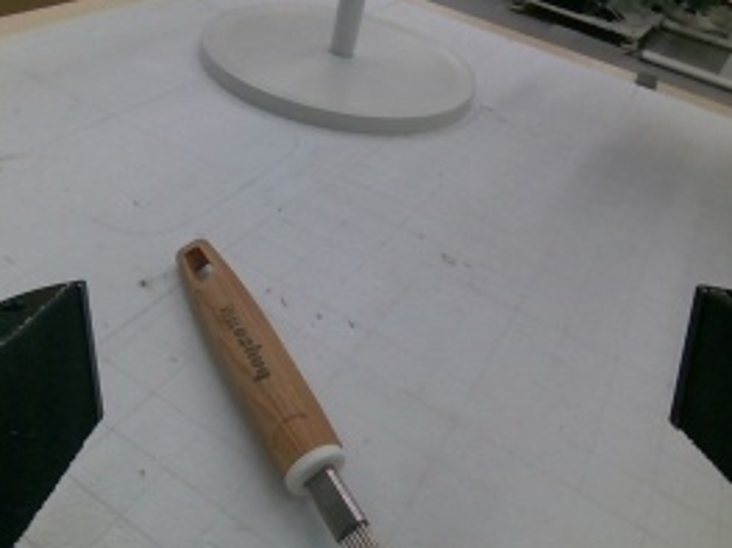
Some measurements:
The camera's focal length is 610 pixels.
The span of the handle located at (288, 418) from edge to edge is 2.1 cm.
Given the white stand located at (388, 84) and the handle located at (288, 418), the farther one from the lens is the white stand.
